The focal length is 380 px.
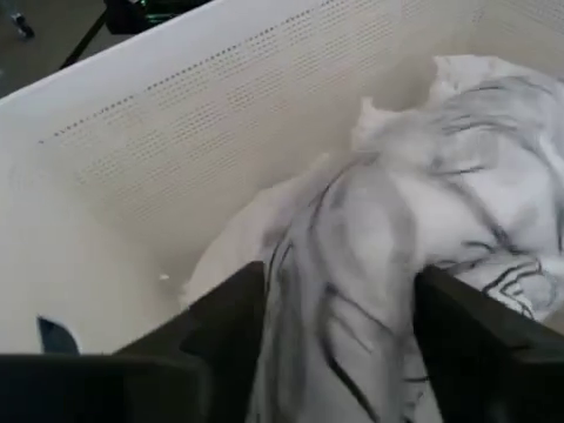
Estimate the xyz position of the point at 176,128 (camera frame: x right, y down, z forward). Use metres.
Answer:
(-0.071, -0.056, 0.261)

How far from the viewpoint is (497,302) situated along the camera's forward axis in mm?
76

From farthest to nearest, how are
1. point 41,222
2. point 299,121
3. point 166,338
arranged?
point 299,121
point 41,222
point 166,338

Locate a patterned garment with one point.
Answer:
(340, 270)

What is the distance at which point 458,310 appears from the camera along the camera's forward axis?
0.074m

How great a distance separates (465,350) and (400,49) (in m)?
0.293

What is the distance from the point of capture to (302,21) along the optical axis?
0.259 m

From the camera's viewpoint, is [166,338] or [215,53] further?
[215,53]

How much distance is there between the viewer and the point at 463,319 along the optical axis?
0.072 meters

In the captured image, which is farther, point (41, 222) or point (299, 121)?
point (299, 121)

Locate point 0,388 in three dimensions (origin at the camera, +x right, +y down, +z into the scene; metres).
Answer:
(-0.026, 0.016, 0.036)

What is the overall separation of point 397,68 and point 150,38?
201 mm

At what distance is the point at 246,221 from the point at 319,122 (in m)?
0.103

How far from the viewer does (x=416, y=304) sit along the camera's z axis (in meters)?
0.094

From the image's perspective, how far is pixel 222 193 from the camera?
316mm

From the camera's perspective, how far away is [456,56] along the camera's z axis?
0.962 feet

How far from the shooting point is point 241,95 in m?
0.270

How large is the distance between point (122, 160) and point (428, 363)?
0.229 metres
